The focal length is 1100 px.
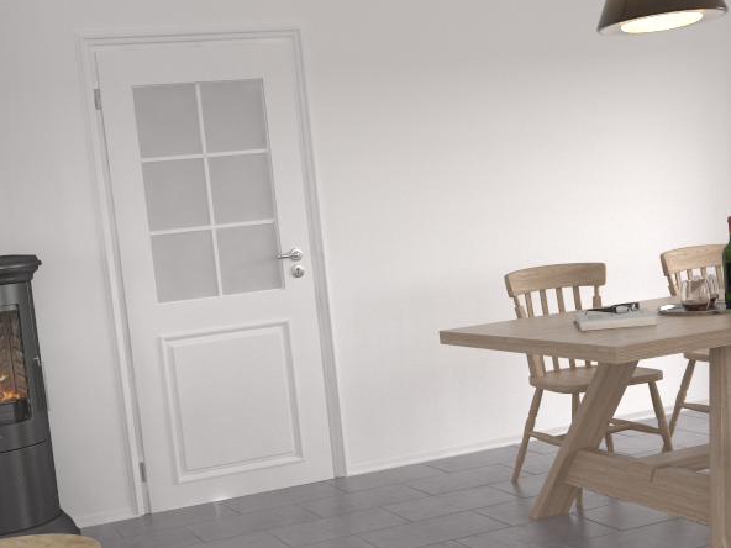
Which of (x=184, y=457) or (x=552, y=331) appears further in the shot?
(x=184, y=457)

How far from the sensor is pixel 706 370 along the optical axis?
5970 millimetres

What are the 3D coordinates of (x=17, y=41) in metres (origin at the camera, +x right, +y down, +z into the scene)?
(-1.43, -0.96, 4.47)

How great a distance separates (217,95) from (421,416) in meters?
1.78

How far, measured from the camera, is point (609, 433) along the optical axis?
4546mm

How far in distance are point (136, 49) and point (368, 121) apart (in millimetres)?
1120

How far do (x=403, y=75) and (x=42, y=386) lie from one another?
2.26 metres

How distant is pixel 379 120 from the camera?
5.16m

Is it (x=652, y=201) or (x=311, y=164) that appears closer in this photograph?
(x=311, y=164)

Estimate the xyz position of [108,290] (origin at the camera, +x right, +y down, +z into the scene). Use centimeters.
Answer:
(-110, 7, 461)

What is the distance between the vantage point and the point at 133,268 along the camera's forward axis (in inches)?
184

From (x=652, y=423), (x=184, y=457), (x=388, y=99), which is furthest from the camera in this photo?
(x=652, y=423)

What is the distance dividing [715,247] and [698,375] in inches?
42.7

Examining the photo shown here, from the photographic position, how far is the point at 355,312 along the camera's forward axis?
5106 millimetres

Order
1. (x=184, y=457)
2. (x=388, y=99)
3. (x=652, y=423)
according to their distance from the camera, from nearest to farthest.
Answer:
(x=184, y=457)
(x=388, y=99)
(x=652, y=423)

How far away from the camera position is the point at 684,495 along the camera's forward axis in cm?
353

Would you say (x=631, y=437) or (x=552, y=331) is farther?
(x=631, y=437)

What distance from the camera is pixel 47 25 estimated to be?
4.52m

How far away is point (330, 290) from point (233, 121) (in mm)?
881

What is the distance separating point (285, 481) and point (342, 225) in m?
1.21

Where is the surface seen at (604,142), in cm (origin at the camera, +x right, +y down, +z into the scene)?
(120, -66, 569)

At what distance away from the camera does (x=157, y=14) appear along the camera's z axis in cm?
472

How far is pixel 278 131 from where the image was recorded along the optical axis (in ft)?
16.3
